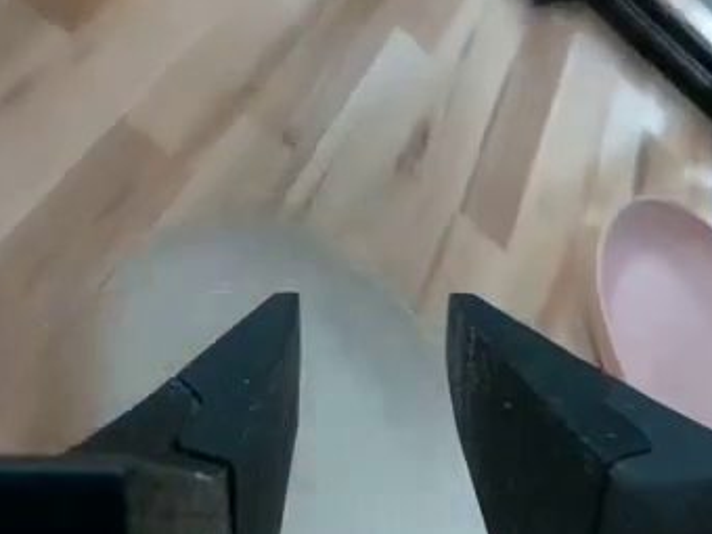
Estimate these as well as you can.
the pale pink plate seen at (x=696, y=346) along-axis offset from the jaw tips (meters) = 0.305
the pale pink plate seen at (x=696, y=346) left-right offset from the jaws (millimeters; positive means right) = 246
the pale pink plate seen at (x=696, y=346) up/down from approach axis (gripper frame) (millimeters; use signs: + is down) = 192
